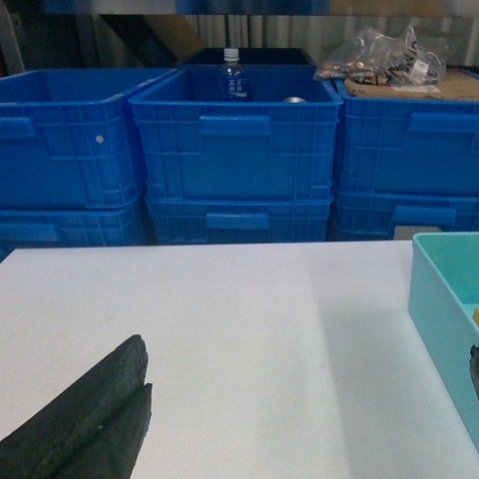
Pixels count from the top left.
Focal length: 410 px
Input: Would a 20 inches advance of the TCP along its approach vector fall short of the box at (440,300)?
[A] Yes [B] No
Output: B
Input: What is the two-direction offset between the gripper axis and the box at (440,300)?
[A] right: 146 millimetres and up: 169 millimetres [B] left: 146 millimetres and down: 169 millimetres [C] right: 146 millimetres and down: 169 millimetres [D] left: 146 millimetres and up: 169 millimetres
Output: C
